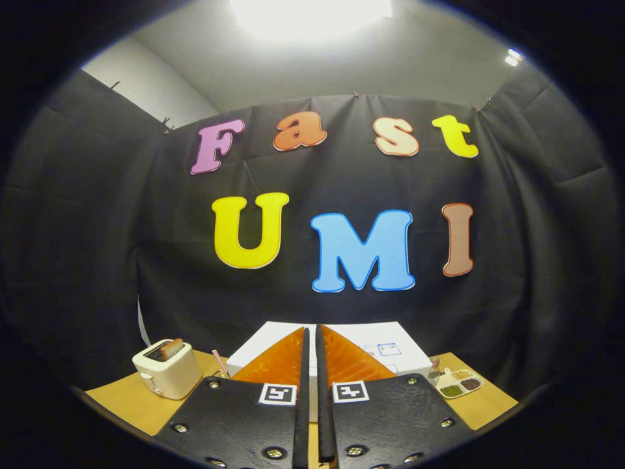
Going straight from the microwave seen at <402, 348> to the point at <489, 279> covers 0.540 m.
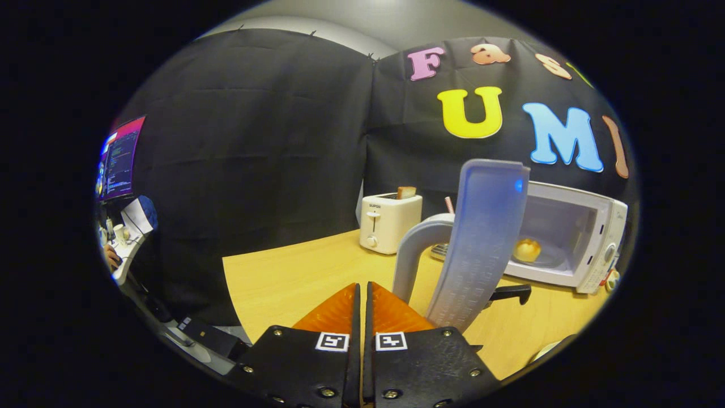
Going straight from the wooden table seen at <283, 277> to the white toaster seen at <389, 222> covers 0.292 m.
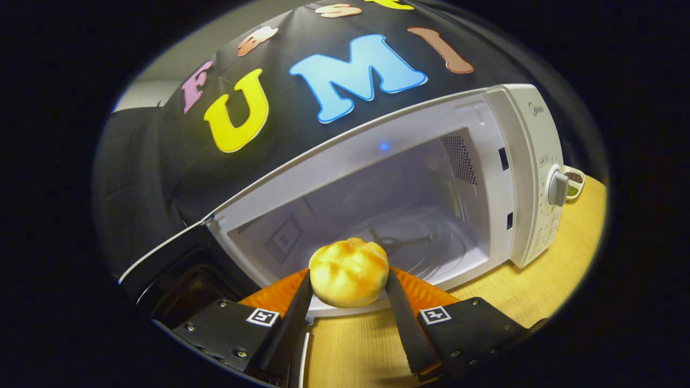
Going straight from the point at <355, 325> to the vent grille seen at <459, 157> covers 0.285 m.
